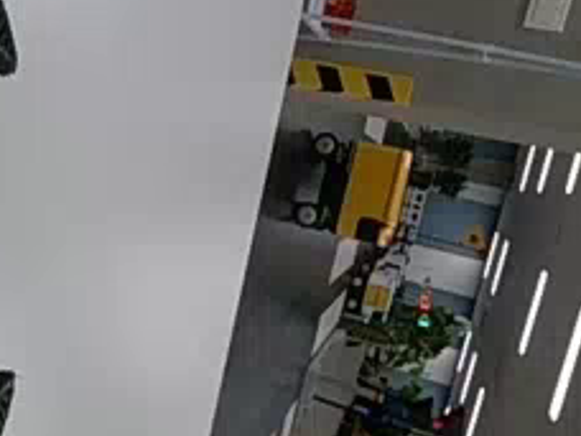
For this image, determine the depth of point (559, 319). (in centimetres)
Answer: 699.5 centimetres
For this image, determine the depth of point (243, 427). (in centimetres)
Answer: 428.8 centimetres
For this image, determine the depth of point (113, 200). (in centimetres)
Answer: 31.8 centimetres
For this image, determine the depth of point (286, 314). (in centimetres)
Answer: 488.7 centimetres
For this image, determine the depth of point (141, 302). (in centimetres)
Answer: 38.4 centimetres
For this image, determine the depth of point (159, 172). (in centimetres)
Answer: 36.4 centimetres
